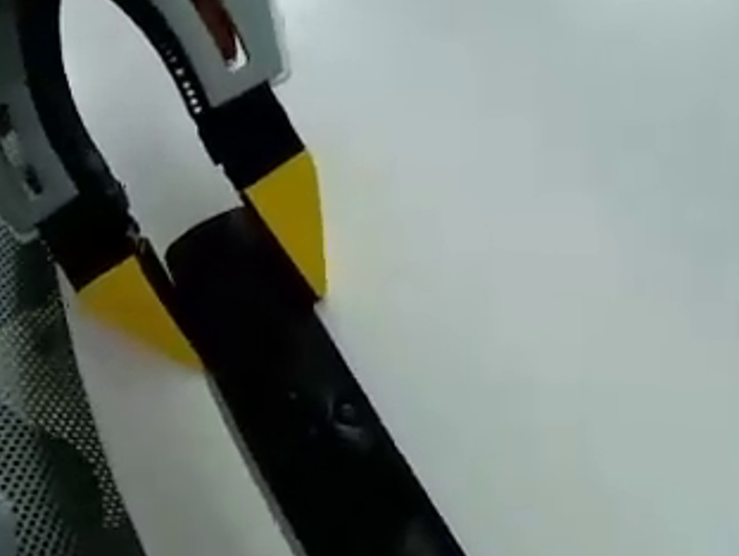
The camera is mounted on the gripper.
- I want to know how far the table seen at [690, 283] is from the remote seen at [312, 414].
- 14.1 cm
- If I drew a straight line from point [542, 103] to point [150, 172], how long would it be?
- 17.3 cm
- Is point [466, 257] further away from the camera than the remote seen at [312, 414]? (yes/no)
- yes
- Point [466, 257] is how far from point [704, 212]?
- 10.3 cm
- Is the table seen at [690, 283] out past 10 cm from the camera? (yes/no)
- yes
- camera to point [716, 405] distance pls
- 13.5 cm
- Seen from the camera, which is farther off, point [733, 60] or point [704, 212]?
- point [733, 60]
- How far is point [716, 405] away from point [317, 129]?
- 18.6 cm
